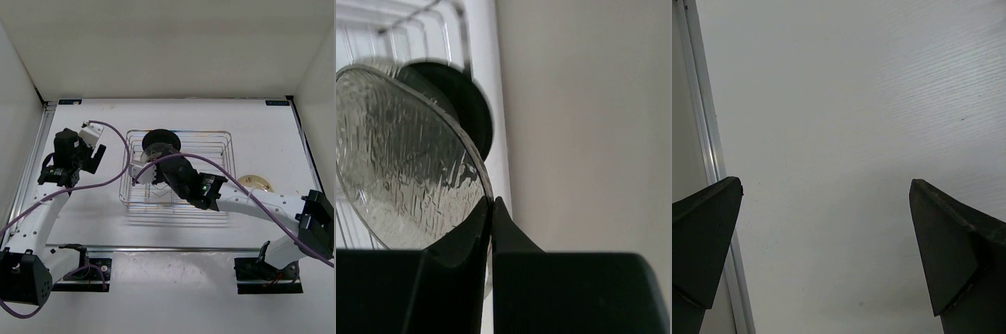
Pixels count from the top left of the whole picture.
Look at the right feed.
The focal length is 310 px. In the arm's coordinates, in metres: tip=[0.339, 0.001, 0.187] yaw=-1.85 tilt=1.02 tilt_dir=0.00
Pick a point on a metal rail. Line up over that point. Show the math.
Metal rail: at (701, 102)
Spot straight below the gripper: (901, 180)
Gap right in the picture: about -0.313 m
Gap up in the picture: about 0.117 m
Picture right, in the arm's axes = (cos(yaw), sin(yaw)) = (cos(-1.85), sin(-1.85)) = (-0.276, -0.961)
Picture up, in the arm's axes = (-sin(yaw), cos(yaw)) = (0.961, -0.276)
Move = gap right * picture right + gap up * picture up = -0.313 * (-0.276, -0.961) + 0.117 * (0.961, -0.276) = (0.199, 0.269) m
Goal = tip + move = (0.339, 0.001) + (0.199, 0.269) = (0.538, 0.270) m
Length of the move = sqrt(0.199^2 + 0.269^2) = 0.335 m
Lined up to begin with (within 0.02 m)? 0.335 >= 0.02, so no
